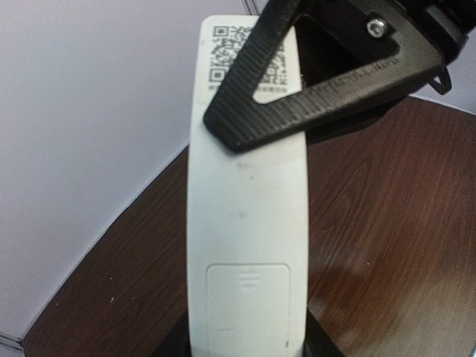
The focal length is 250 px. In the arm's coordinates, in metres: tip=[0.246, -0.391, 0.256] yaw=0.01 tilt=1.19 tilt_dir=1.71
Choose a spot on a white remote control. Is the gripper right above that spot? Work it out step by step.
White remote control: at (245, 223)
Going straight down, the gripper lands at: (246, 315)
Offset right in the picture: about 0.013 m
Offset up in the picture: about 0.016 m
Picture right, in the arm's axes = (cos(yaw), sin(yaw)) = (cos(0.01), sin(0.01)) = (1.000, 0.010)
Picture up, in the arm's axes = (-sin(yaw), cos(yaw)) = (-0.010, 1.000)
Move = offset right * picture right + offset up * picture up = 0.013 * (1.000, 0.010) + 0.016 * (-0.010, 1.000) = (0.013, 0.016) m
New position = tip + move = (0.246, -0.391) + (0.013, 0.016) = (0.259, -0.375) m
Distance to move = sqrt(0.013^2 + 0.016^2) = 0.021 m
Lined up (within 0.02 m)? 0.021 >= 0.02, so no
